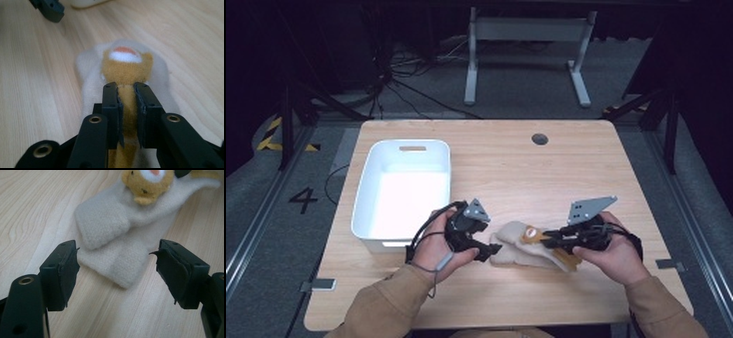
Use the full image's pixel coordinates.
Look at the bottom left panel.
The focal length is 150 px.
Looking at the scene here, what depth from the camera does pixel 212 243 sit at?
0.214m

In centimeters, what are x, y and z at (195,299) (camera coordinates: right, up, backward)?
(4.3, -2.4, -7.9)

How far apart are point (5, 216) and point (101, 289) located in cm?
15.0

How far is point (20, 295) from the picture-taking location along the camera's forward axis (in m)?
0.061

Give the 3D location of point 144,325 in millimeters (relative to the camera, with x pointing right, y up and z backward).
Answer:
(34, -74, -158)

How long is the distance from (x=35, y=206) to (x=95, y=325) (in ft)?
0.545

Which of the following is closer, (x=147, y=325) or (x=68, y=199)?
(x=147, y=325)

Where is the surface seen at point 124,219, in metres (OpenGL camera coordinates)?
(0.013, 0.036, -0.160)

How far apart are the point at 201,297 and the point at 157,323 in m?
0.098

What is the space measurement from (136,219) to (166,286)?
85 millimetres

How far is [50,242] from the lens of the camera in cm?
17.9

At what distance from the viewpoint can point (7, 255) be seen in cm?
16.5

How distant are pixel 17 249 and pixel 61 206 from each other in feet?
0.260

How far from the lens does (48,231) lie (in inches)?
7.26

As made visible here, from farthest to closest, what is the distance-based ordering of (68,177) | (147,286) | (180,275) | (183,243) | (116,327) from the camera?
(68,177)
(183,243)
(147,286)
(116,327)
(180,275)

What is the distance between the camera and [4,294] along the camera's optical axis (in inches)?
5.87

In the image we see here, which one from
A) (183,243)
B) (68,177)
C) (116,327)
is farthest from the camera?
(68,177)

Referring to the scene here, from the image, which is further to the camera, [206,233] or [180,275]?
[206,233]

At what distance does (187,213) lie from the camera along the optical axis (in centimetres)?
23.0

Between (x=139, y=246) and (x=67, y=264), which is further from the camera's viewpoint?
(x=139, y=246)

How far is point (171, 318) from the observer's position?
16.4cm

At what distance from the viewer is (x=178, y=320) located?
0.165m

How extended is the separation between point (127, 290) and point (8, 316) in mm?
131
